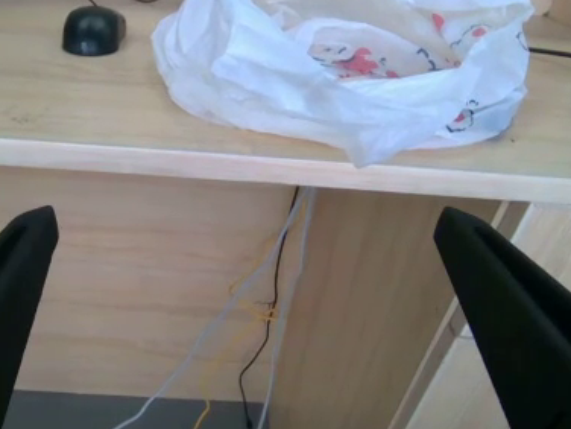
> I'd like to know the distance between point (25, 137) and the bag at pixel (351, 43). Measure in cm.
33.4 cm.
> Find the distance between point (25, 137) and the camera. Measure in cm.
27.7 cm.
> nearer the camera? the bag at pixel (351, 43) or point (556, 166)
Point (556, 166).
> Report the depth value at point (445, 177). Measure in cm.
32.0 cm.
> Work out how far point (105, 43) is from point (23, 189). Measure in cm.
50.2 cm.
> quick q: point (23, 189) farther from cam than point (105, 43)? (yes/no)
Yes.
